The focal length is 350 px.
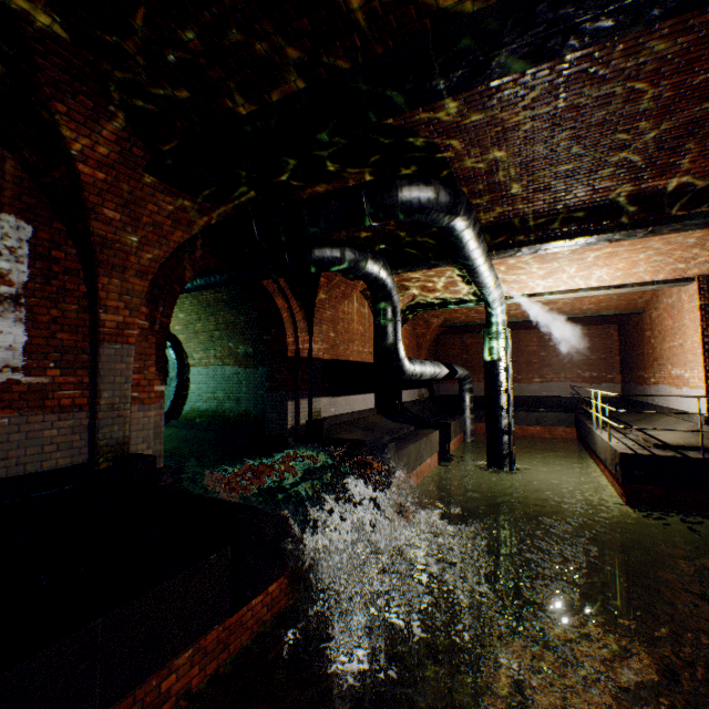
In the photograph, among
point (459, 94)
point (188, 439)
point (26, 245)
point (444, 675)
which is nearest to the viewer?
point (459, 94)

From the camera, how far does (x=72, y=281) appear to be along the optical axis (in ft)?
14.9

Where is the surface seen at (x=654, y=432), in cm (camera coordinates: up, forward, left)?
(-222, 1005, -850)

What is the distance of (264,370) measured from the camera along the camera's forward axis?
9.77 m

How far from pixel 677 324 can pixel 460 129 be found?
11070 mm

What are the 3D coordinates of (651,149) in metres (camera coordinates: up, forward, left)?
(2.73, 4.71, -3.96)

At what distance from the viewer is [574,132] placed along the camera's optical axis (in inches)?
173

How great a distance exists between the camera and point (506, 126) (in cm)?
420

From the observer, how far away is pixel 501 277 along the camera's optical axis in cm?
1056

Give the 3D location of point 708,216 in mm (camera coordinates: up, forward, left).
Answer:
(2240, 5758, -5749)

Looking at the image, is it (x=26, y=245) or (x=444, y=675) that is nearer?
(x=26, y=245)

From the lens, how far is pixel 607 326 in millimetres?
18625

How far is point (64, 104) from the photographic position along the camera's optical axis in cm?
345

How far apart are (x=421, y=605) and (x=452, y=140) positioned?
10.6m

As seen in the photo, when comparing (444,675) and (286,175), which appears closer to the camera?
(286,175)

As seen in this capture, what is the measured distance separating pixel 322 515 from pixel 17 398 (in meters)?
4.33

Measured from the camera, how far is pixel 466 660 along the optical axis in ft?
27.5

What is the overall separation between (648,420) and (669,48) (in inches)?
488

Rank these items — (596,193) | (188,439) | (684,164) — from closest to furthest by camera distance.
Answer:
(684,164) < (596,193) < (188,439)

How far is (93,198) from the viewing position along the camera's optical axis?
4.18 meters

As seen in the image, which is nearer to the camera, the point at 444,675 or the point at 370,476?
the point at 370,476

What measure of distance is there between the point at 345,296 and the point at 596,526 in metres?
11.8

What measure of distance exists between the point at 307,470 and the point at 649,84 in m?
7.44
